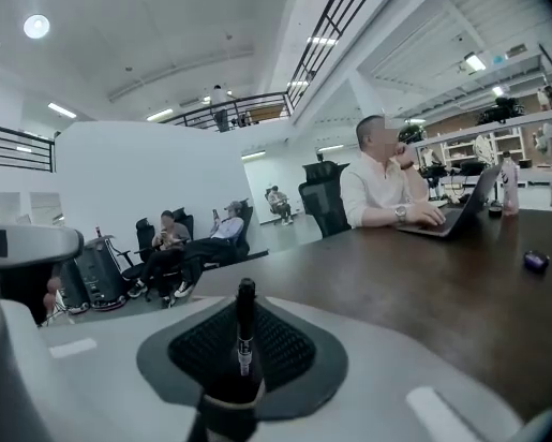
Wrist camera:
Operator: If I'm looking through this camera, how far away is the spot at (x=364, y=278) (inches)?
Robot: 14.8 inches
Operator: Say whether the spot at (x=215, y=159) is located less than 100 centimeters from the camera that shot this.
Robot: no
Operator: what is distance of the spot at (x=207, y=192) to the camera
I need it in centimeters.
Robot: 228.8 centimeters
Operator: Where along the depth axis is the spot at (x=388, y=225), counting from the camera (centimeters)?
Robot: 64.9 centimeters
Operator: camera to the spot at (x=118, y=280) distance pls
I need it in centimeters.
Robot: 176.0 centimeters
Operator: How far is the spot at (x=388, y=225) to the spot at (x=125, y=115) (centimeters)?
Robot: 850.1 centimeters
